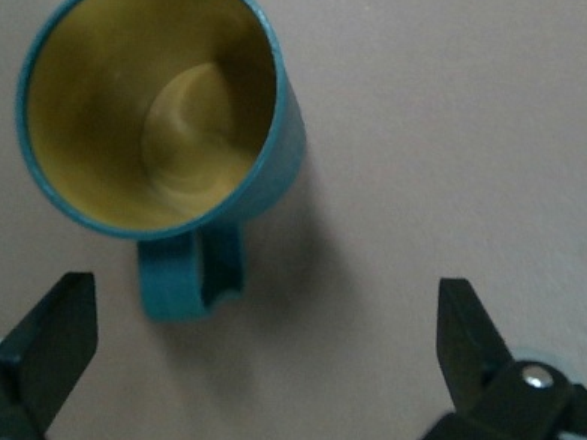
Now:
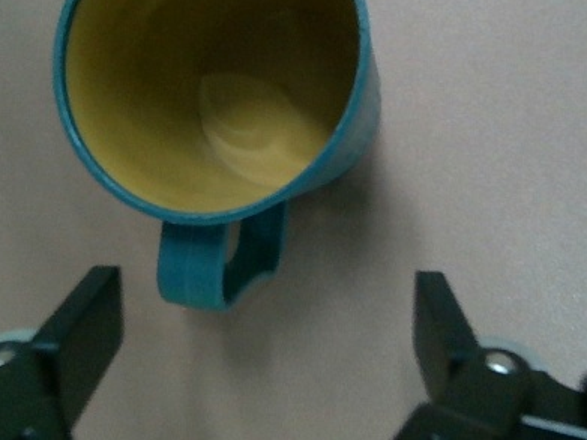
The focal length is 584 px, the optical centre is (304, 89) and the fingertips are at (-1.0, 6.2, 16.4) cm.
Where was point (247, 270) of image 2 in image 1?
[217, 286]
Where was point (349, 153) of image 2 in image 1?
[285, 166]
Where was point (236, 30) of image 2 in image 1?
[165, 89]
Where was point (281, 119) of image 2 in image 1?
[220, 159]
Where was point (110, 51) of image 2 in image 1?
[64, 117]
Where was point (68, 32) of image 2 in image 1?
[26, 102]
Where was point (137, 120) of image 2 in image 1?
[96, 175]
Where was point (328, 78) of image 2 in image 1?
[253, 115]
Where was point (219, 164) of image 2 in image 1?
[172, 209]
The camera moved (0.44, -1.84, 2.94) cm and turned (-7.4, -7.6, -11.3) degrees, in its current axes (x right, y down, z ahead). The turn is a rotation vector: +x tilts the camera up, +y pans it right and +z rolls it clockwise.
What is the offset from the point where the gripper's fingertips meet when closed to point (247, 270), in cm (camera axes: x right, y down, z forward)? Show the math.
Match in image 1: (217, 286)
Lens distortion: small
Corrected for the turn = (217, 286) rotated by (7.4, 7.6, 11.3) degrees = (268, 191)
Shift in y = 191 − 270 = -79 px
Pixels from centre = 191 − 89 = 102 px
Depth = (focal length × move down − pixels from centre × move ahead) / shift = (584 × (-1.84) − 102 × 2.94) / (-79) = (-1074.56 − 299.88) / (-79) = -1374.44 / (-79) = 17.4 cm
Right of the camera = (x − centre x) × depth / focal length = (247 − 304) × 17.4 / 584 = -1.7 cm
Down from the camera = (y − centre y) × depth / focal length = (270 − 89) × 17.4 / 584 = 5.4 cm
Offset = (right, down, depth) − fingertips = (-1.7, 5.4, 17.4) − (-1.0, 6.2, 16.4) = (-0.7, -0.8, 1.0) cm
Between the fingers? maybe
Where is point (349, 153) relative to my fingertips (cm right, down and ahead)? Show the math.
Match in image 1: (285, 166)
Lens distortion: small
Corrected for the turn = (285, 166) rotated by (7.4, 7.6, 11.3) degrees = (355, 93)
Shift in y = 93 − 153 = -60 px
Pixels from centre = 93 − 89 = 4 px
Depth = (focal length × move down − pixels from centre × move ahead) / shift = (584 × (-1.84) − 4 × 2.94) / (-60) = (-1074.56 − 11.76) / (-60) = -1086.32 / (-60) = 18.1 cm
Right of the camera = (x − centre x) × depth / focal length = (349 − 304) × 18.1 / 584 = 1.4 cm
Down from the camera = (y − centre y) × depth / focal length = (153 − 89) × 18.1 / 584 = 2.0 cm
Offset = (right, down, depth) − fingertips = (1.4, 2.0, 18.1) − (-1.0, 6.2, 16.4) = (2.4, -4.2, 1.7) cm
Between the fingers? no
